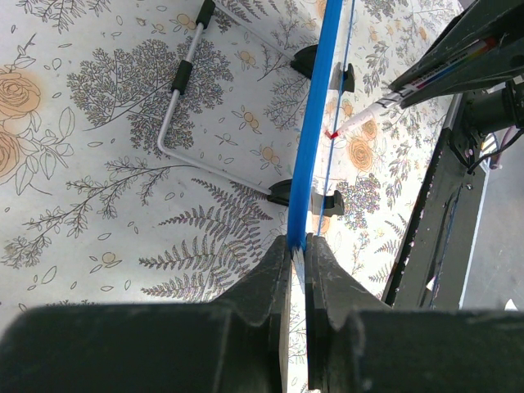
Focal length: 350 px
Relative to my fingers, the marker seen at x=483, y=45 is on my right.
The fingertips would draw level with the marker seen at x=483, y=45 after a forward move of 5.6 in.
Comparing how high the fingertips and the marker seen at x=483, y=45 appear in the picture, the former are lower.
